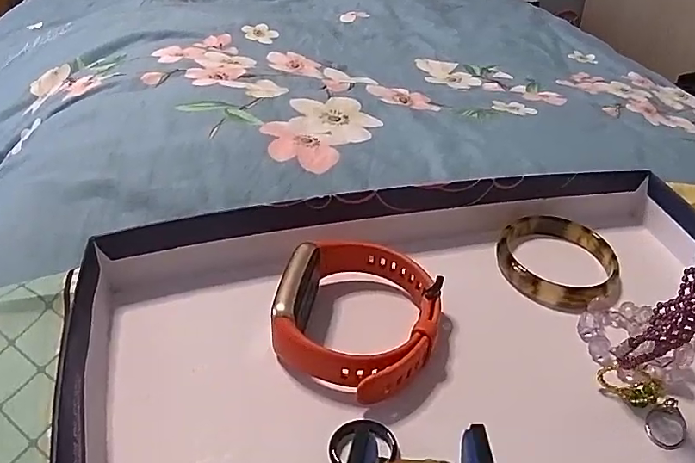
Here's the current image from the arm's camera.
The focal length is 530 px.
Measured in 3D, the distance from the orange smartwatch at 384,373 to the shallow white-lined tray at 202,435 is 6.7 centimeters.
To fit around the orange smartwatch at 384,373, the fingers should spread 6.1 centimeters.
Looking through the camera, the shallow white-lined tray at 202,435 is about 17.0 centimeters away.
